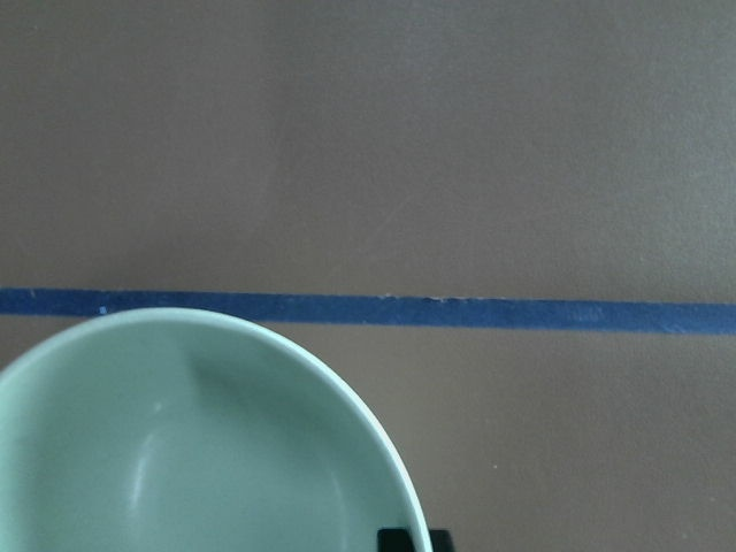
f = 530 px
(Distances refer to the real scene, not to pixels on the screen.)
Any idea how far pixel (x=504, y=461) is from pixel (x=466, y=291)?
58 mm

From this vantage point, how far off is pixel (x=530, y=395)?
177 mm

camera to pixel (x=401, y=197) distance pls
183 mm

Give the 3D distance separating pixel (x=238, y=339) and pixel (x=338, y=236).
49 mm

